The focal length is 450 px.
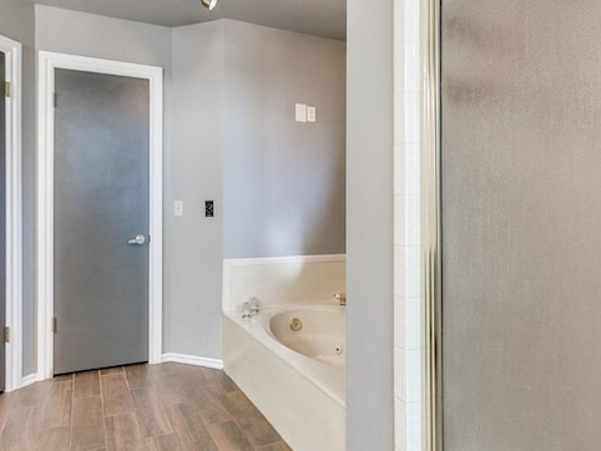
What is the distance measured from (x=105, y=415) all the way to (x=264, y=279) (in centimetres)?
123

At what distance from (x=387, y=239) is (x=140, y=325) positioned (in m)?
2.25

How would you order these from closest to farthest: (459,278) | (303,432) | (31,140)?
(459,278) → (303,432) → (31,140)

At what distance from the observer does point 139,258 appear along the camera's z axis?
9.85 feet

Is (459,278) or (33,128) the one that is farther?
(33,128)

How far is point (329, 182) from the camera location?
3.28 m

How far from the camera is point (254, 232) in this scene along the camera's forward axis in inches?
120

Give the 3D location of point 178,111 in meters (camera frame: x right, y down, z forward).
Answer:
(-0.84, -0.79, 3.04)

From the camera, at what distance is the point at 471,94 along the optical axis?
1.08 m

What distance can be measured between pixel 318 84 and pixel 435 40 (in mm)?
2106

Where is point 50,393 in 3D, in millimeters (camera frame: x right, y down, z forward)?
(-1452, 970, 2614)

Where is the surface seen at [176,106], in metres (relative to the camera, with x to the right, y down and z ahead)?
(-0.86, -0.83, 3.05)

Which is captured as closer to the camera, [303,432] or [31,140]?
[303,432]

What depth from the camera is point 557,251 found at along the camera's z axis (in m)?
0.90

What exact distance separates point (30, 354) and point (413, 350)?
98.8 inches

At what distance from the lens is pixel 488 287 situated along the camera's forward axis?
1.07 metres

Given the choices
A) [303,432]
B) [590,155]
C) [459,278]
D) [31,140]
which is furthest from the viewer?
[31,140]

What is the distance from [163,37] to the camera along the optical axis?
9.89 feet

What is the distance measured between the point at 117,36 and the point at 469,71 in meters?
2.57

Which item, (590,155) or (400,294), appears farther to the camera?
(400,294)

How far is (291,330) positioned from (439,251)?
1939 mm

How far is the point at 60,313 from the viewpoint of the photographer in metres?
2.83

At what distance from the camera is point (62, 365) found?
286cm
